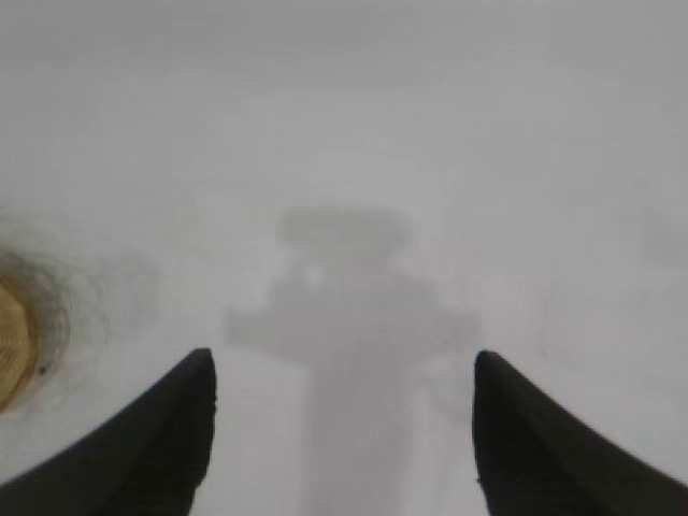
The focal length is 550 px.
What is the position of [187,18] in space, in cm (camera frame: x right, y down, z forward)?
(-11.5, -16.4, 40.1)

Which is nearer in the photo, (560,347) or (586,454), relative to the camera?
(586,454)

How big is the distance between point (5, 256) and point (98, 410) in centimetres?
12.5

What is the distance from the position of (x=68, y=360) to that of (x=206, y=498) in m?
0.135

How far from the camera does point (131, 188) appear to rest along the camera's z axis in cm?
39.3

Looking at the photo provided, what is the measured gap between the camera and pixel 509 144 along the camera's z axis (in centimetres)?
40.1

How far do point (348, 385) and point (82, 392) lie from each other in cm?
18.4

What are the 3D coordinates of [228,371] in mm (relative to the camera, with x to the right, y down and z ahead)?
(-83, 87, 385)

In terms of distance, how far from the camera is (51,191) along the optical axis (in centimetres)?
39.1

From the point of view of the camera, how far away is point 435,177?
398 mm

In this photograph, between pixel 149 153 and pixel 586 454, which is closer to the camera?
pixel 586 454

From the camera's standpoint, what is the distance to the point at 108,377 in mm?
384

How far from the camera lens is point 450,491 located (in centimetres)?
38.0

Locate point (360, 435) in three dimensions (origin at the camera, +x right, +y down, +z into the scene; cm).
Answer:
(0.9, 13.1, 38.3)

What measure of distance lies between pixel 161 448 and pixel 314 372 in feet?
0.994

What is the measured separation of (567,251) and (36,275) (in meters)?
0.374

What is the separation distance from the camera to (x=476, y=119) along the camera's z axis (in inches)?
15.83

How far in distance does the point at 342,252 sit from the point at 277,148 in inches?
3.46

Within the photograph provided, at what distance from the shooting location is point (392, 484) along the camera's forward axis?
380 millimetres

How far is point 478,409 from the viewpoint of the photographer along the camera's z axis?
11.7 cm
